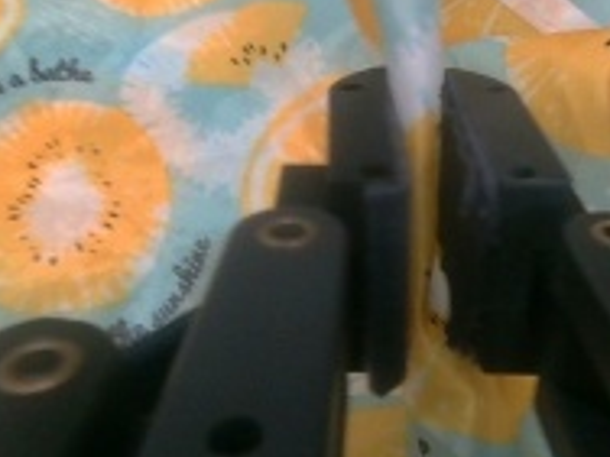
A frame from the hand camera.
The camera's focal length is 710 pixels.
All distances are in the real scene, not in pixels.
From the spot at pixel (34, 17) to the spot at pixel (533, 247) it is thirteen centimetres.
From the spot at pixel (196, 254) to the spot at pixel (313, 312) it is nine centimetres.
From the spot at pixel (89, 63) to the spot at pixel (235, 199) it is five centimetres.
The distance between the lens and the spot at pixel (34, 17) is sixteen centimetres.
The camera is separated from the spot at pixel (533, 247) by eight centimetres.
